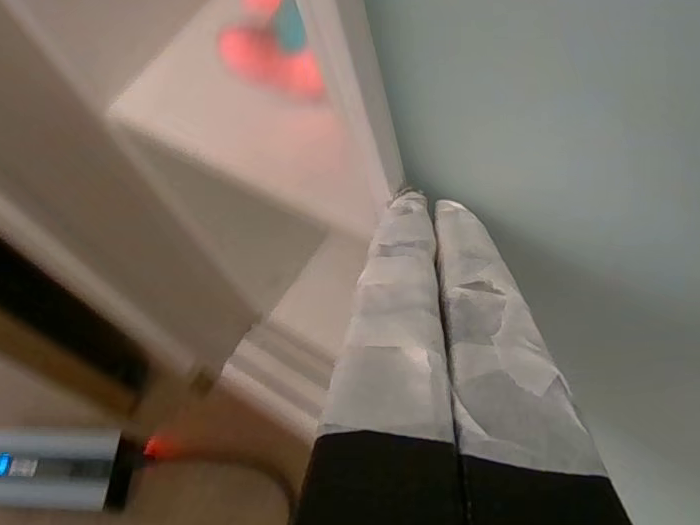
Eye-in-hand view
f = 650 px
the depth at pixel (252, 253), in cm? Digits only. 88.6
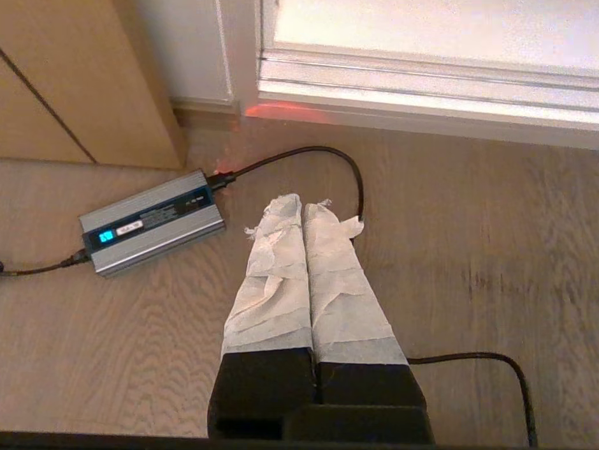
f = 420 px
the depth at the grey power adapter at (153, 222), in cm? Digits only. 68.6
